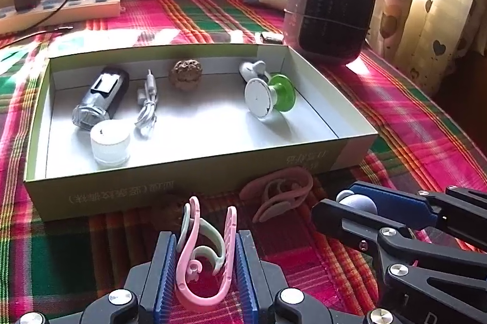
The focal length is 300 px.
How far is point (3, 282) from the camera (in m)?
0.126
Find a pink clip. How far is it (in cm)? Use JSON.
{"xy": [277, 203], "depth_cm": 16.9}
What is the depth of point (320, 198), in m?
0.195
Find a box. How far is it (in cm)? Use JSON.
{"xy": [208, 144], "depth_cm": 21.6}
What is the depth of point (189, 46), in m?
0.257
